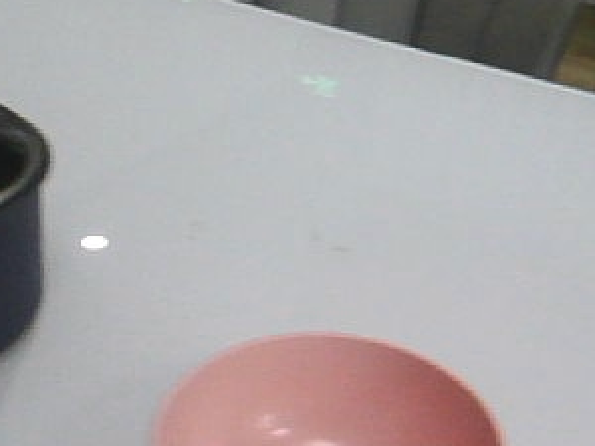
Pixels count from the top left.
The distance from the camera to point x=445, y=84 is 0.872 metres.
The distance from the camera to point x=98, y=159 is 0.684 metres.
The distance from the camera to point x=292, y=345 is 0.417 metres.
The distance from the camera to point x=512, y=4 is 1.317 metres.
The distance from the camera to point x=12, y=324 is 0.482 metres.
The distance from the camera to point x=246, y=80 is 0.839 metres.
